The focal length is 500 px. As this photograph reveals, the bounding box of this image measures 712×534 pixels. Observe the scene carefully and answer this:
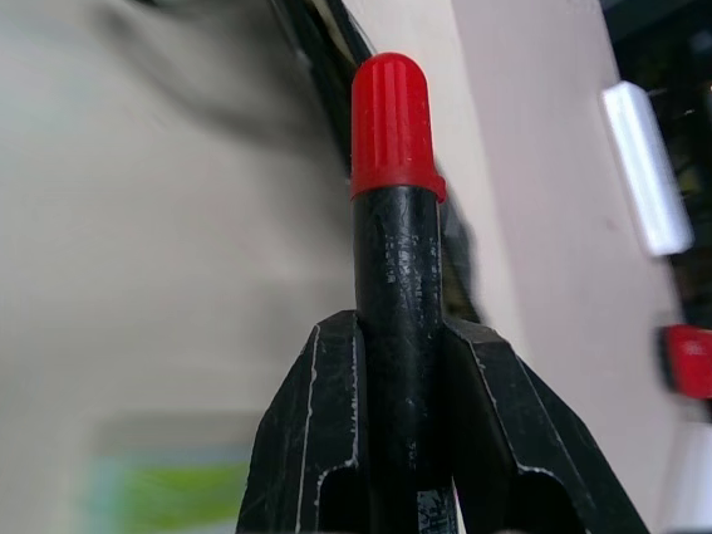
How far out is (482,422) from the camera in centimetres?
6.7

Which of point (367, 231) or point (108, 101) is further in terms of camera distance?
point (108, 101)

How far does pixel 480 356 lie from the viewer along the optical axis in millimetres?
76

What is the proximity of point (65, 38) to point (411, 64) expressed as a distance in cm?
11.0

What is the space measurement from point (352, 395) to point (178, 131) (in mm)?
129

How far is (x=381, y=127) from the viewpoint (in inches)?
3.81

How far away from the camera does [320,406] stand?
0.219 feet

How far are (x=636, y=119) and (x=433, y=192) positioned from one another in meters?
0.533

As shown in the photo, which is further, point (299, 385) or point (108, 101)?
point (108, 101)

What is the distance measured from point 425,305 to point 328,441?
34 mm

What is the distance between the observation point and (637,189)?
0.532 metres

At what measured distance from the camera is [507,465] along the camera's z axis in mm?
60

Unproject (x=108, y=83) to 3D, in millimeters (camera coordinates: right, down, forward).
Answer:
(-76, -57, 153)

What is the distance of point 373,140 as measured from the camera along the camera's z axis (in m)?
0.097

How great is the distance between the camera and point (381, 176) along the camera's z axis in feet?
0.309

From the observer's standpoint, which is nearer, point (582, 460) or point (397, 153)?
point (582, 460)

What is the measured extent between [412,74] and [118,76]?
10.4 cm

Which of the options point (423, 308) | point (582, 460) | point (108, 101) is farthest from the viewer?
point (108, 101)

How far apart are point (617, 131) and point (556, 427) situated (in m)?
0.574

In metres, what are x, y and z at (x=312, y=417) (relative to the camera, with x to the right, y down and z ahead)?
(-0.006, 0.020, 0.065)

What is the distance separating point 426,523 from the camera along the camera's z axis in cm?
7.7

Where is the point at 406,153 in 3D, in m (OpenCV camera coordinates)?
(0.010, -0.022, 0.095)

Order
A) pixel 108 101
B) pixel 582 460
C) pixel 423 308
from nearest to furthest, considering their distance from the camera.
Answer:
pixel 582 460
pixel 423 308
pixel 108 101
